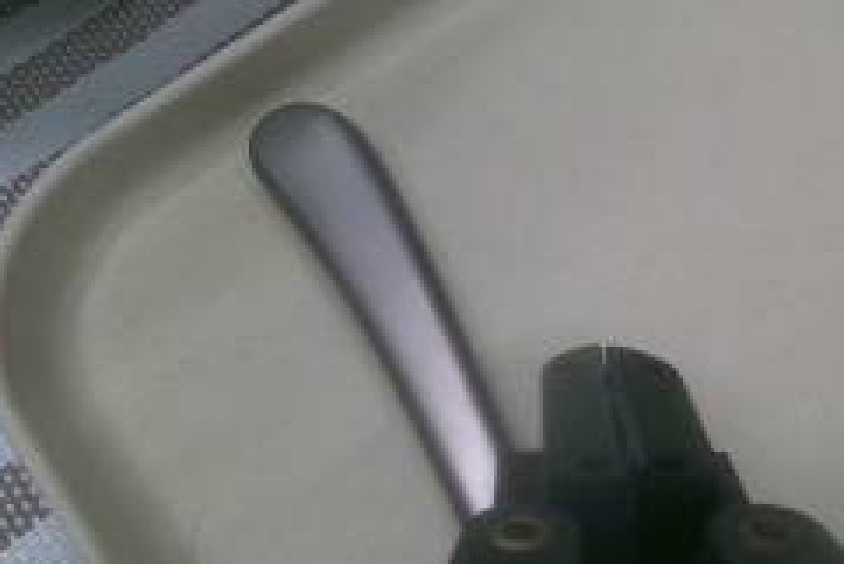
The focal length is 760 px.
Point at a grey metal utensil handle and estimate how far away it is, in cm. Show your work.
Pixel: (313, 162)
Endpoints: (361, 320), (436, 276)
Size in the image = sqrt((436 - 361)^2 + (320 - 276)^2) = 87 px
True size: about 1.4 cm
Depth = focal length * true size / size in the image = 760 * 1.4 / 87 = 12.2 cm
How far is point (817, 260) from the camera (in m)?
0.124
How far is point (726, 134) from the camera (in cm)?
13.1
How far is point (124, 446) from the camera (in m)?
0.115
